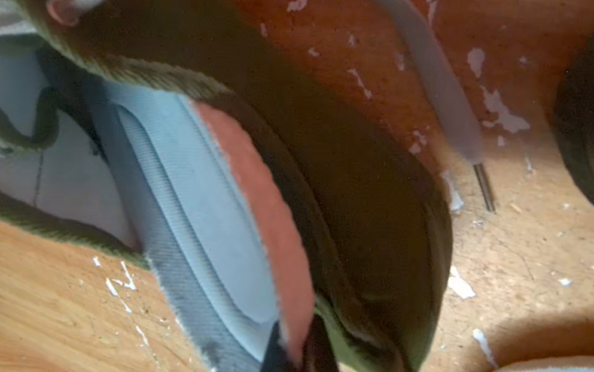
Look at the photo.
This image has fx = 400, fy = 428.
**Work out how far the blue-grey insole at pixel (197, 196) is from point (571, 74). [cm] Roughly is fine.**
13 cm.

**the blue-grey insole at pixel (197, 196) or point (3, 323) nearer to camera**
The blue-grey insole at pixel (197, 196).

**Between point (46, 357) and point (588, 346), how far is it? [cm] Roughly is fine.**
30 cm.

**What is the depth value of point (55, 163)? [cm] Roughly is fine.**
14 cm.

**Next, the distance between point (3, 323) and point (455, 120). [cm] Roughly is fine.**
32 cm.

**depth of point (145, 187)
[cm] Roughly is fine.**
14 cm.

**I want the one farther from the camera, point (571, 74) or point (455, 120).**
Point (455, 120).

